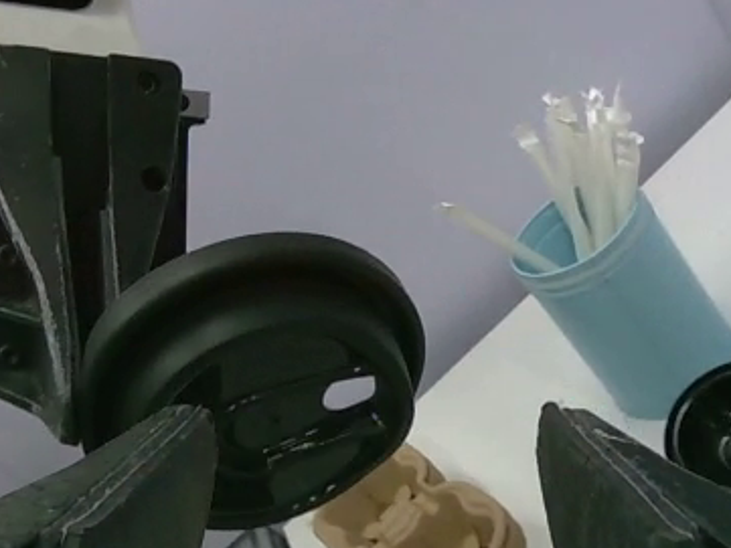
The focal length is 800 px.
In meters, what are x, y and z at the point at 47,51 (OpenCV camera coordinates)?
(-0.094, -0.066, 0.240)

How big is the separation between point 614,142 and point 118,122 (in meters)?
0.381

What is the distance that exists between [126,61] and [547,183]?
1.318 ft

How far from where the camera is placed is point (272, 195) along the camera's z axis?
771 millimetres

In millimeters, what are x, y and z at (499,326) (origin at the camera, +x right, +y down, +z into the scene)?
(140, 55, 832)

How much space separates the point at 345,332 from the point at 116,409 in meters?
0.054

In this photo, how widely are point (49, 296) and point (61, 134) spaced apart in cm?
6.4

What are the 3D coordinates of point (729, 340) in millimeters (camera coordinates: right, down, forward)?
(271, 50, 583)

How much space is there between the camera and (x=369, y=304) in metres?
0.190

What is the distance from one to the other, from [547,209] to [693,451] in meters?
0.232

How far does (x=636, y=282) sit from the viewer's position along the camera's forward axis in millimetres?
530

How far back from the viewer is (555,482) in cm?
14.5

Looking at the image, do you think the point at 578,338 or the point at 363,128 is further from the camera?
the point at 363,128

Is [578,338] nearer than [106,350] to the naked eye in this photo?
No

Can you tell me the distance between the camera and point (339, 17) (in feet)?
2.473

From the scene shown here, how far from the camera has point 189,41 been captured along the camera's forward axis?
0.718 meters

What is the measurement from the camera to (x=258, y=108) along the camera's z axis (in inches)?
29.50

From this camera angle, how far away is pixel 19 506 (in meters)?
0.094

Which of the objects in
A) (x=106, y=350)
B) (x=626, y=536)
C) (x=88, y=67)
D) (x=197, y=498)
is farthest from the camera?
(x=88, y=67)

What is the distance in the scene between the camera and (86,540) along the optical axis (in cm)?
9.0

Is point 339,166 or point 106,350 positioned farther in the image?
point 339,166

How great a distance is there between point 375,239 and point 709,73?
431 millimetres

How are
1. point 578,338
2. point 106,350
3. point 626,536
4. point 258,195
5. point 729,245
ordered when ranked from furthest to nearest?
point 258,195 → point 729,245 → point 578,338 → point 106,350 → point 626,536
